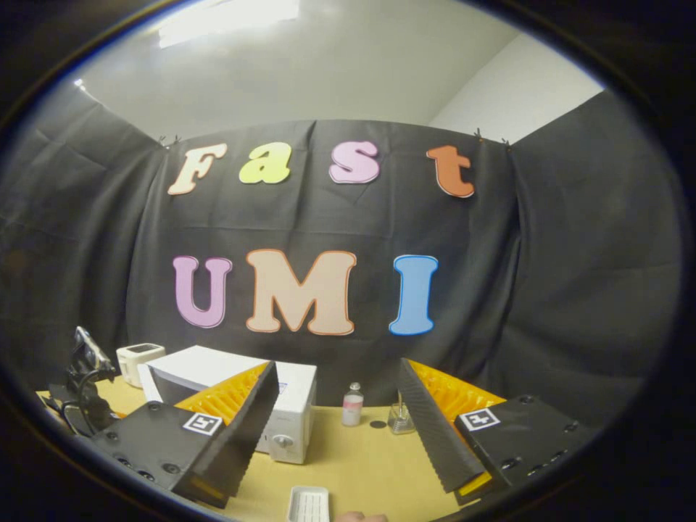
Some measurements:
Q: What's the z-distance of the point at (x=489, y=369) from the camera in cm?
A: 74.6 cm.
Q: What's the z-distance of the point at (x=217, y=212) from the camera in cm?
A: 80.0 cm.
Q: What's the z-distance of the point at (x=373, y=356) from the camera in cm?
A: 73.8 cm.
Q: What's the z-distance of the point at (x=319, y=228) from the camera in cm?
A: 80.2 cm.
